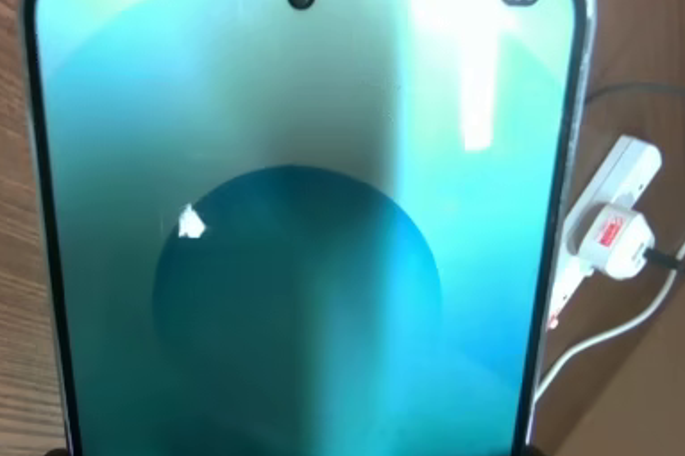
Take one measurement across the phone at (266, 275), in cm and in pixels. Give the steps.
Real size ≈ 6.8 cm
Edge pixels: (50, 275), (549, 275)
Apparent size = 549 - 50 = 499 px
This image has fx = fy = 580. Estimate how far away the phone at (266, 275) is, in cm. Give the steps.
Depth = focal length · real size / apparent size = 580 · 6.8 / 499 = 7.9 cm
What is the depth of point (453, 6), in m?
0.069
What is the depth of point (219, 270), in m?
0.079
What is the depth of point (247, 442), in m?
0.087
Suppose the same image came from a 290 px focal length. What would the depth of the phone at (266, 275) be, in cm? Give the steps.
Depth = focal length · real size / apparent size = 290 · 6.8 / 499 = 4.0 cm
